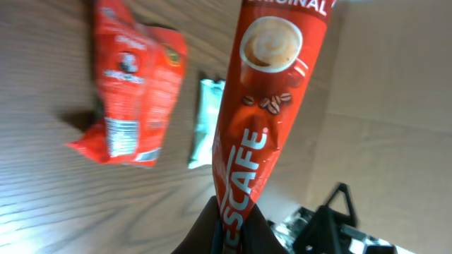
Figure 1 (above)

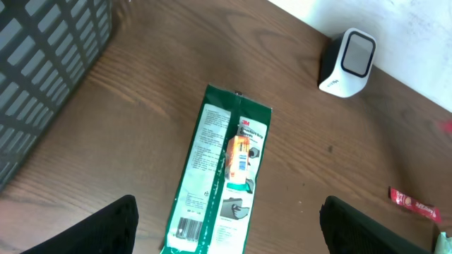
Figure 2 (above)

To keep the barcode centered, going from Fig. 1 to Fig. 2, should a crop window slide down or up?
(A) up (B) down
(B) down

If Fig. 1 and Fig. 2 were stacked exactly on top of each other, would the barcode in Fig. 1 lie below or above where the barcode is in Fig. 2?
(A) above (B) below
(A) above

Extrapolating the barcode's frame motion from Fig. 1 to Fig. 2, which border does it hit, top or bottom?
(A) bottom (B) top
(A) bottom

